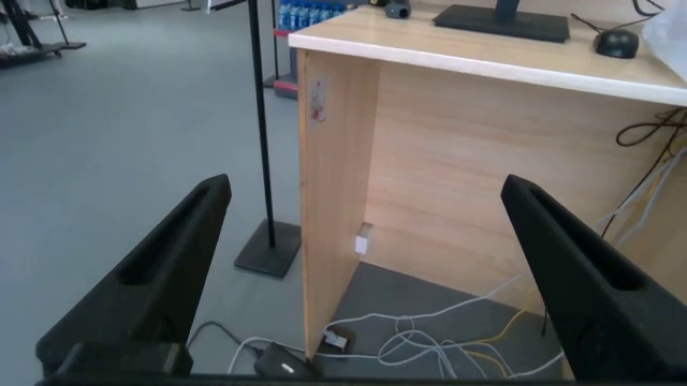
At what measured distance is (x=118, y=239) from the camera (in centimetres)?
153.9

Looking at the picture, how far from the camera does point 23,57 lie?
3.184 meters

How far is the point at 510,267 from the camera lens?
1154 millimetres

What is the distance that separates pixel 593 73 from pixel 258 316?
1.168 metres

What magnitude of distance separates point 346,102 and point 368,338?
2.505 feet

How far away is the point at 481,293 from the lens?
1.256 metres

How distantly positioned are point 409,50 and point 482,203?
2.322 feet

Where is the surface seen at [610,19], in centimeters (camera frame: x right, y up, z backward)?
(55.5, 37.6, -70.7)

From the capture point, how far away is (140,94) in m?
2.604

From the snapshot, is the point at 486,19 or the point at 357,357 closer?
the point at 486,19

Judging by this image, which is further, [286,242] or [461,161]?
[286,242]

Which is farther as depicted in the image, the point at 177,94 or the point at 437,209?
the point at 177,94

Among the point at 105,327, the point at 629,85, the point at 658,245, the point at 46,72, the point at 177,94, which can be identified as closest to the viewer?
the point at 105,327

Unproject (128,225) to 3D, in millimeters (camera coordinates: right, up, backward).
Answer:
(-980, -111, -1605)

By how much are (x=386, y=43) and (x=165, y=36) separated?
12.849 feet

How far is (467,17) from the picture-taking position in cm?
63.9

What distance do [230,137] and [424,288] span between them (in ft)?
5.067

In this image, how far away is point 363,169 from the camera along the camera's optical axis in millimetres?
1077

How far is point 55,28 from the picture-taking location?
3801mm

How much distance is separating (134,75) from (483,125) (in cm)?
296.5

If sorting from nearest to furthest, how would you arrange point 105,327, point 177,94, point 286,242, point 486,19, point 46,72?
point 105,327, point 486,19, point 286,242, point 177,94, point 46,72

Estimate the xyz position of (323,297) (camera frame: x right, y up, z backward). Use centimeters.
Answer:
(-5.2, -29.4, -106.7)

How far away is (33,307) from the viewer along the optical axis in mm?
1281
